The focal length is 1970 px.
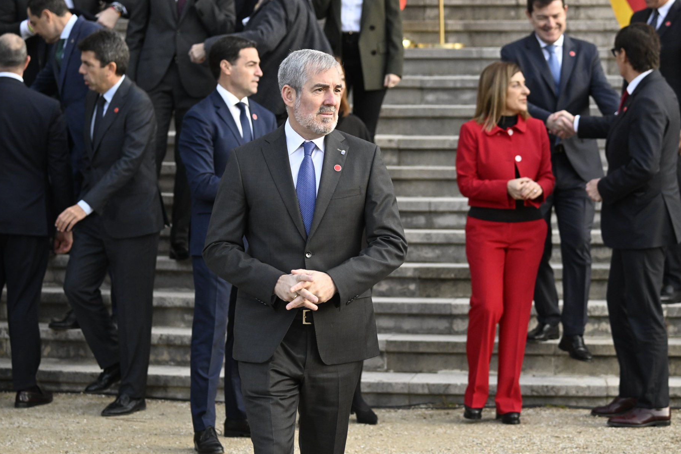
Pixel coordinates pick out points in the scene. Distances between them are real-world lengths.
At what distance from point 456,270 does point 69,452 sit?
158 inches

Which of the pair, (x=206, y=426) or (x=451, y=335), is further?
(x=451, y=335)

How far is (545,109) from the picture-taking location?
12.9m

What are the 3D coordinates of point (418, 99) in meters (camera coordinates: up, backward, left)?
(1.15, -17.90, -0.71)

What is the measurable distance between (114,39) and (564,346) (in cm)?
336

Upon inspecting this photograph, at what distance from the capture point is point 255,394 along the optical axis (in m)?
6.78

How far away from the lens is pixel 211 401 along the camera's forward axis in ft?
33.4

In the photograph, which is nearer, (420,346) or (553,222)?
(420,346)

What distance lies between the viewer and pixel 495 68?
1135 cm

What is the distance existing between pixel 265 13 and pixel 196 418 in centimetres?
356

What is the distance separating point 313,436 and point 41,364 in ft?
21.6

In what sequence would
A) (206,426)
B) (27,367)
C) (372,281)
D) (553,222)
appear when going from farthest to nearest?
(553,222) > (27,367) > (206,426) > (372,281)

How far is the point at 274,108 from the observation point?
42.9 ft

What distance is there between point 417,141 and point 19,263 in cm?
460

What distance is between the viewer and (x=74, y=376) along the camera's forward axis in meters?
12.9

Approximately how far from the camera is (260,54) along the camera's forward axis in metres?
12.7

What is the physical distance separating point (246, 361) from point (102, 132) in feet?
17.1

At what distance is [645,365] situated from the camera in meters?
10.9

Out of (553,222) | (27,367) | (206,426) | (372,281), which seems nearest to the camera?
(372,281)

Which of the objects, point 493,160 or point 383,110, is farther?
point 383,110

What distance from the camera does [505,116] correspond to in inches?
448

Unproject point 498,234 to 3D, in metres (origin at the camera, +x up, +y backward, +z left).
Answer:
(-0.04, -11.19, -0.90)

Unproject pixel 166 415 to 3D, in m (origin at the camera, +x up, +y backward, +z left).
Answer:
(-1.13, -11.81, 1.04)
